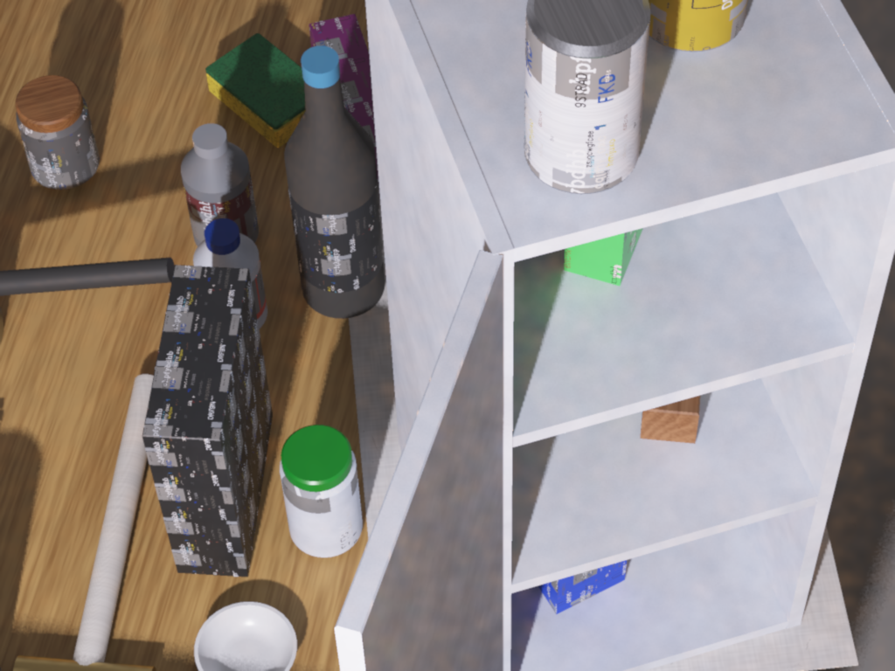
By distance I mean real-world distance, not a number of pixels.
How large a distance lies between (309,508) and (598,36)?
0.68 metres

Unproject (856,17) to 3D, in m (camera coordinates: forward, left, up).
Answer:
(3.334, -0.643, 0.502)

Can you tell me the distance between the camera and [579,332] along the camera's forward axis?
4.563 feet

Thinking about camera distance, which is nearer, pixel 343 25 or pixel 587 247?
pixel 587 247

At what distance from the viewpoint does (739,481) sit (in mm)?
1552

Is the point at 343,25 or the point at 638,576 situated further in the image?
the point at 343,25

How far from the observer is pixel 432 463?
112.4 centimetres

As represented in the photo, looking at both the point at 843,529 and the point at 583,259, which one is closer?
the point at 583,259

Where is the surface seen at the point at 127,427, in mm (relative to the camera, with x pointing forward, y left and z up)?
(1814, 274, -79)

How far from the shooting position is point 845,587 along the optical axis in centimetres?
275.8

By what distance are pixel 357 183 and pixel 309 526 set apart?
0.939ft

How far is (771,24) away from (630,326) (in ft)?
0.75

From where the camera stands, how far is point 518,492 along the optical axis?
1.55 meters

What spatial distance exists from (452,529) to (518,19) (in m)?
0.31

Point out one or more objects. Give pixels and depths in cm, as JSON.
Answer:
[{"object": "jar", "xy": [57, 132], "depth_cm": 192.9}, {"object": "sponge", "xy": [260, 87], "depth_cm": 202.0}]

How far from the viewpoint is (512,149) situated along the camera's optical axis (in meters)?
1.22

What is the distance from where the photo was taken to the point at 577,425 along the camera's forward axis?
1359 millimetres

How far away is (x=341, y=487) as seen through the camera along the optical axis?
5.522ft
